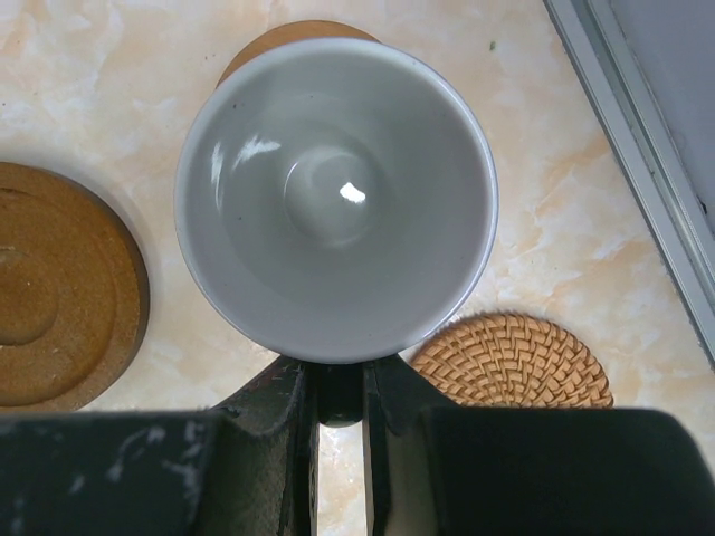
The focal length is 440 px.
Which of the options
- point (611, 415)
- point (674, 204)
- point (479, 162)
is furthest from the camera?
point (674, 204)

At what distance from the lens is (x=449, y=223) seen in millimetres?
115

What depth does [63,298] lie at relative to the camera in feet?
0.59

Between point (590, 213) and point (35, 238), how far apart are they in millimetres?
239

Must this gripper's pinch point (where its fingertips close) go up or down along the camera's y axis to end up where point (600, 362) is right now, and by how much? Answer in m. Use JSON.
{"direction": "down", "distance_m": 0.023}

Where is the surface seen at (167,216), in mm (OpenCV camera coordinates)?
(-81, -24, 186)

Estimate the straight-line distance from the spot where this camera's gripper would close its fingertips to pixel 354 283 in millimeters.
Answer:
32

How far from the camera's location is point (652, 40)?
0.723 ft

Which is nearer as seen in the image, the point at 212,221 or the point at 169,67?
the point at 212,221

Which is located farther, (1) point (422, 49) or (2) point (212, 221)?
(1) point (422, 49)

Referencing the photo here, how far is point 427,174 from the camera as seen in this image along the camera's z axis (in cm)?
12.0

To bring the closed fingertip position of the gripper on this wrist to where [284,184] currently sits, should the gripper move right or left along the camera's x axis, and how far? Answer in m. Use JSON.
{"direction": "left", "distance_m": 0.019}

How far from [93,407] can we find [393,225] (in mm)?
162

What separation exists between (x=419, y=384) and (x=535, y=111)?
0.15 metres

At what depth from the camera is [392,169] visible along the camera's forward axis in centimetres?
13.0

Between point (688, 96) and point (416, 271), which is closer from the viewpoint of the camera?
point (416, 271)

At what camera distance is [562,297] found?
202 millimetres

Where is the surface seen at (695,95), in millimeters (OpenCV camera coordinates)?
(170, -89, 218)

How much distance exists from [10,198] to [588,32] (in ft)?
0.93

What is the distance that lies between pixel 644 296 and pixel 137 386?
0.24m

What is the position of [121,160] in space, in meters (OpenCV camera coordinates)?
(-0.099, -0.047, 0.182)

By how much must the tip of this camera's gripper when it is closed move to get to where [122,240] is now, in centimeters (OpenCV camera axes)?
(-9.2, -3.3, 2.8)

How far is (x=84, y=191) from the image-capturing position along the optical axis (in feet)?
0.58

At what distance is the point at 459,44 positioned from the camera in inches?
7.29

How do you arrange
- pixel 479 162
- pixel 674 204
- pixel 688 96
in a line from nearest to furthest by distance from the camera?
pixel 479 162, pixel 688 96, pixel 674 204

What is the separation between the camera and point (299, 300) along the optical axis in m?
0.12

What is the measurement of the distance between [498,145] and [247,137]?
0.12m
